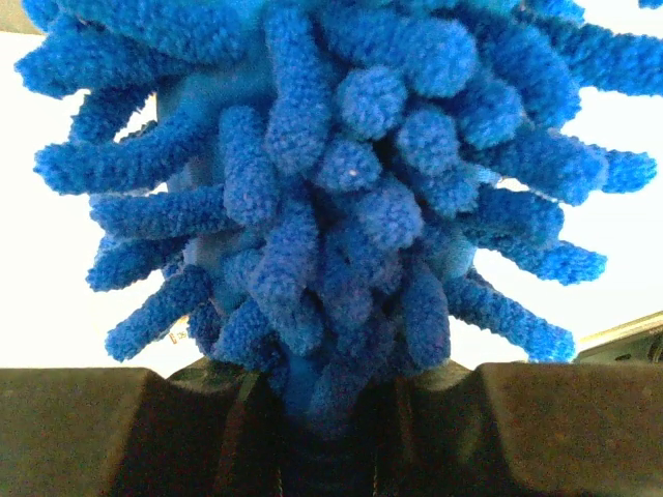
depth at the surface at (546, 231) = 62 millimeters
depth at the surface at (280, 227) = 65 millimeters
depth at the surface at (205, 483) = 51 millimeters
